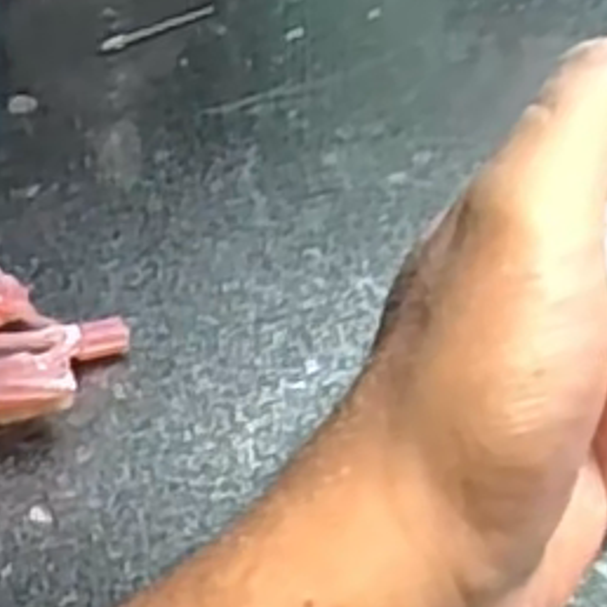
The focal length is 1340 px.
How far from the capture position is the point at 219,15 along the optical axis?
1.694 feet

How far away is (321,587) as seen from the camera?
0.726 feet

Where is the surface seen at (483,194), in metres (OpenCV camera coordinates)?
(0.032, -0.019, 0.240)

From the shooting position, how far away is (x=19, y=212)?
422mm

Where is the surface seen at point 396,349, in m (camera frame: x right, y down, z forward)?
(0.017, 0.008, 0.242)

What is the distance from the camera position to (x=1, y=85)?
0.48m

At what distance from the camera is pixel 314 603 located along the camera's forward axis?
0.722ft

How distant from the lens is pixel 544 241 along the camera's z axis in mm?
236

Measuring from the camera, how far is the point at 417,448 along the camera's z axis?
0.23 metres

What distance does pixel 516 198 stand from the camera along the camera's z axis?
235 millimetres

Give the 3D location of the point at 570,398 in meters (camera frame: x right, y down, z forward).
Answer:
(0.046, 0.016, 0.231)

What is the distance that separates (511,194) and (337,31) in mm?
286

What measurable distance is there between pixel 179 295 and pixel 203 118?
0.09 metres

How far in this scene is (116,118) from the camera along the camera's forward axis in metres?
0.46
